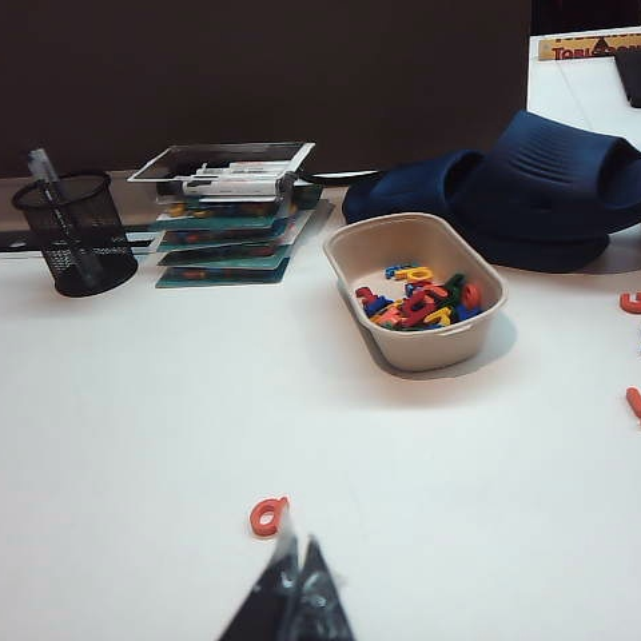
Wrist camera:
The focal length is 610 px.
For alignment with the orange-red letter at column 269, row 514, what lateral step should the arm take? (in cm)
4.7 cm to the left.

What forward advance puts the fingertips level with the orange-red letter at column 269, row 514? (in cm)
18.4 cm.

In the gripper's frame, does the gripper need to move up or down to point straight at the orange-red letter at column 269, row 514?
Down.

